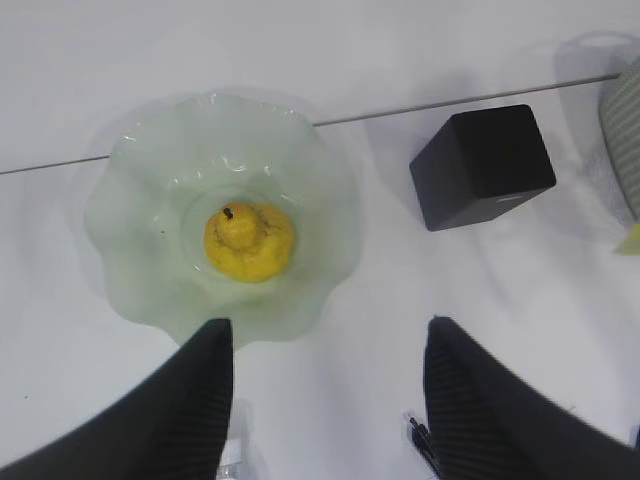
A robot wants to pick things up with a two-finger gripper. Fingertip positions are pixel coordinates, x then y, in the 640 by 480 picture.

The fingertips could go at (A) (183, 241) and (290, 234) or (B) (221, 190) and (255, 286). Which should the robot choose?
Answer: B

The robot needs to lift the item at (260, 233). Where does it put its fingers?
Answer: [[238, 188], [257, 284]]

